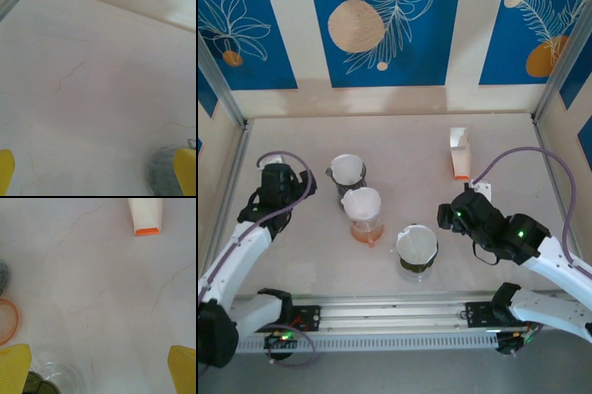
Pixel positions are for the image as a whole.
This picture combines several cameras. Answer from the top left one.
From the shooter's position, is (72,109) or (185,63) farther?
(185,63)

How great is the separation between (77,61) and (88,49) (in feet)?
0.147

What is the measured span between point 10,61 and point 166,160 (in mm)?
323

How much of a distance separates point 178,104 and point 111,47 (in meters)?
0.191

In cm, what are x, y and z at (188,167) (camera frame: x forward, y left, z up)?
(8.3, -4.6, -3.5)

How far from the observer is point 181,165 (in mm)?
89

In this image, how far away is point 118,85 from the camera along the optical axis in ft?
1.070

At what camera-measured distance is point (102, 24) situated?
40.1cm

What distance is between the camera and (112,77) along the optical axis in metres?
0.334

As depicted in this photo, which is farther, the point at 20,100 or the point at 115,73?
the point at 115,73

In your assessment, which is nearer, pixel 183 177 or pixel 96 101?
pixel 183 177

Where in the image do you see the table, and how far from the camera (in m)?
(94, 81), 0.321 m

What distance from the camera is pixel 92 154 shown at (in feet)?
0.847

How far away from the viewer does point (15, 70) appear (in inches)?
11.79

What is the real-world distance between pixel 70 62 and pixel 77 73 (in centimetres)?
3.1

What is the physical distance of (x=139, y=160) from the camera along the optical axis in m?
0.268

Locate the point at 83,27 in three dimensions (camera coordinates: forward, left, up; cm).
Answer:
(38.3, 3.5, 16.8)

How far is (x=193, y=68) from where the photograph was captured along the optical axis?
0.387 metres
